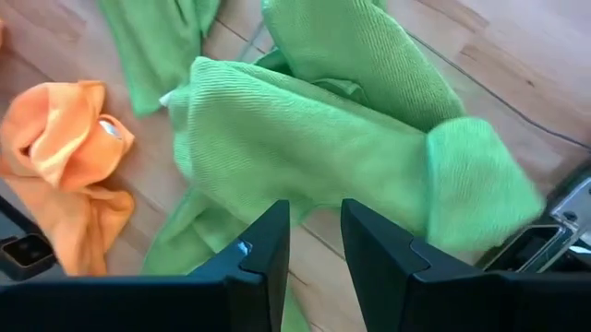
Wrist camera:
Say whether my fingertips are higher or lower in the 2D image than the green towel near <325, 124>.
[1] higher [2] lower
[2]
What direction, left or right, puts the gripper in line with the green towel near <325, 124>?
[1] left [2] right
[2]
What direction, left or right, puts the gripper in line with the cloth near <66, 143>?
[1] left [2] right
[1]
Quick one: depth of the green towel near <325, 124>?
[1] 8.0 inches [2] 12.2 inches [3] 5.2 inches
[1]
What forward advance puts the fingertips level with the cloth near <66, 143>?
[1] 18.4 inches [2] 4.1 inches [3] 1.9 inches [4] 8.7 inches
[4]
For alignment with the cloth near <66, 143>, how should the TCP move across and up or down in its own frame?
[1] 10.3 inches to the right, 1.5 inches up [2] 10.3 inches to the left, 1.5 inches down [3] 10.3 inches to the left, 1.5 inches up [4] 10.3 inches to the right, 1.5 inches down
[2]
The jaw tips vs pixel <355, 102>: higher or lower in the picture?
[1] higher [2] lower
[2]
